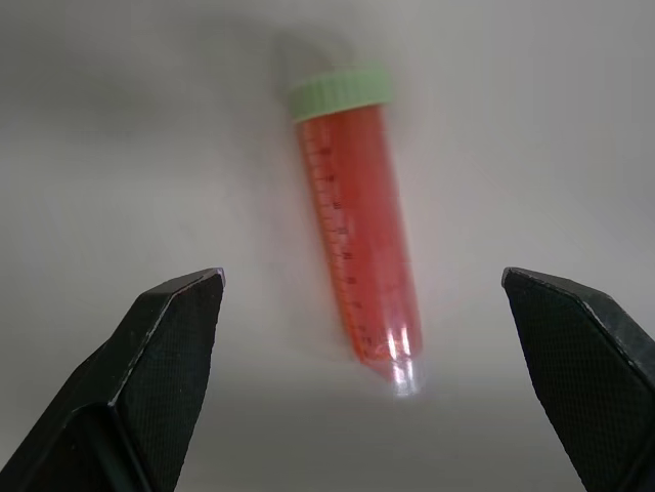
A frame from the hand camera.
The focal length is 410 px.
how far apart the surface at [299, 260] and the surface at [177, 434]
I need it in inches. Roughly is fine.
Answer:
approx 4 in
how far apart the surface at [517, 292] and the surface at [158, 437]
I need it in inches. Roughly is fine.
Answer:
approx 3 in
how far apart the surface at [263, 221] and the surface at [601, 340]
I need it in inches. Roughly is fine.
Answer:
approx 5 in
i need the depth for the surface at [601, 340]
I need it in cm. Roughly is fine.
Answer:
Maybe 7 cm.
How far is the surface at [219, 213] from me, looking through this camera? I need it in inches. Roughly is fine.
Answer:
It's 6 in away.
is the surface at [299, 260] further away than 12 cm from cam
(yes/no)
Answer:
yes
